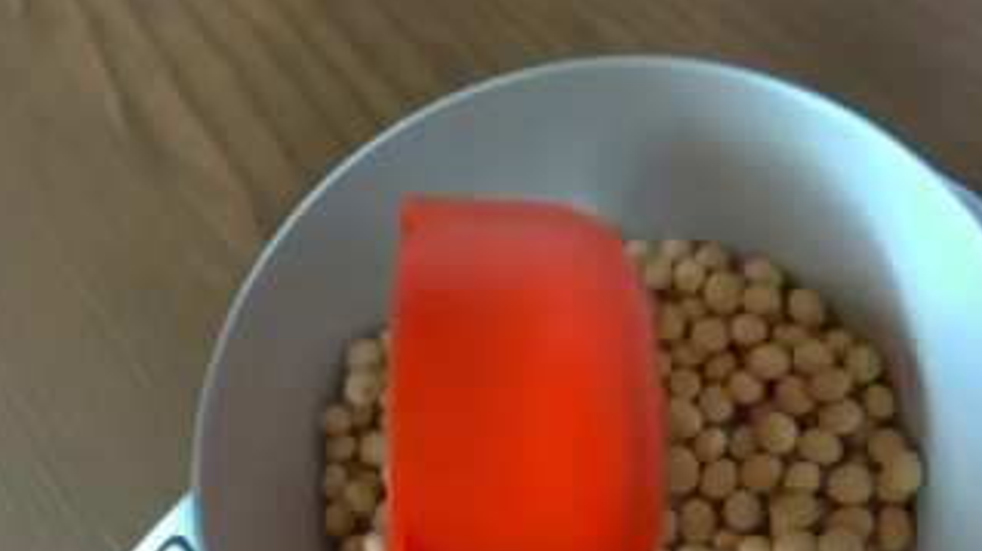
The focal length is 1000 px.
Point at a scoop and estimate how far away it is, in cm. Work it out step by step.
Location: (521, 370)
Opposite edges: (390, 445), (661, 452)
Apparent size = sqrt((661 - 390)^2 + (452 - 445)^2) = 271 px
Physical size: about 2.9 cm
Distance = focal length * physical size / apparent size = 1000 * 2.9 / 271 = 10.7 cm
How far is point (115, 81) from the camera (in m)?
0.312
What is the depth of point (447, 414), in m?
0.102
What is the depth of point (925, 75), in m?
0.222
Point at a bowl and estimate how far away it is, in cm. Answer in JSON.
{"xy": [688, 149], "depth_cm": 16.0}
